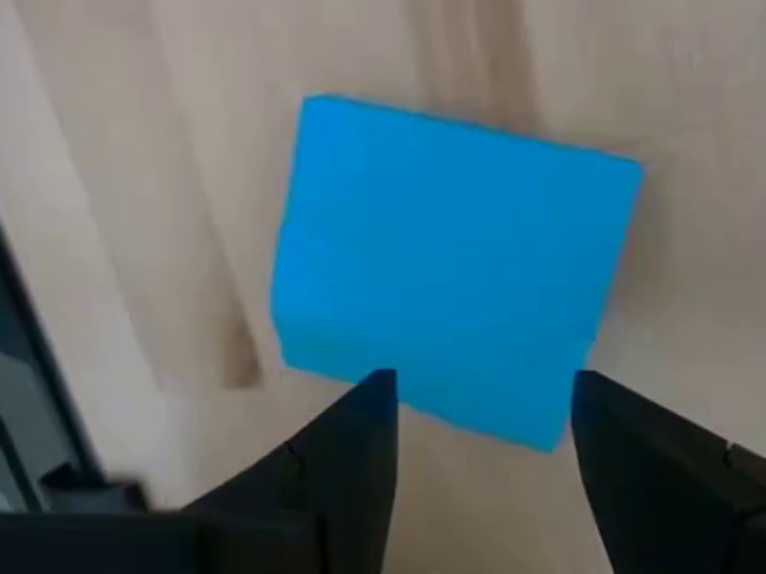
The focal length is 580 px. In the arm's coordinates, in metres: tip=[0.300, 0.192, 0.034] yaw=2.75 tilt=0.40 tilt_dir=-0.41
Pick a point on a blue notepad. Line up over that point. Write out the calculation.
Blue notepad: at (456, 219)
Spot straight below the gripper: (514, 341)
Offset right in the image ~ -0.014 m
Offset up in the image ~ 0.026 m
Image right, in the arm's axes = (cos(yaw), sin(yaw)) = (cos(2.75), sin(2.75)) = (-0.924, 0.382)
Image up, in the arm's axes = (-sin(yaw), cos(yaw)) = (-0.382, -0.924)
Move = offset right * image right + offset up * image up = -0.014 * (-0.924, 0.382) + 0.026 * (-0.382, -0.924) = (0.003, -0.029) m
Target = tip + move = (0.300, 0.192) + (0.003, -0.029) = (0.303, 0.163) m
Length of the move = sqrt(0.003**2 + (-0.029)**2) = 0.029 m
Lined up to begin with (within 0.02 m)? 0.029 >= 0.02, so no
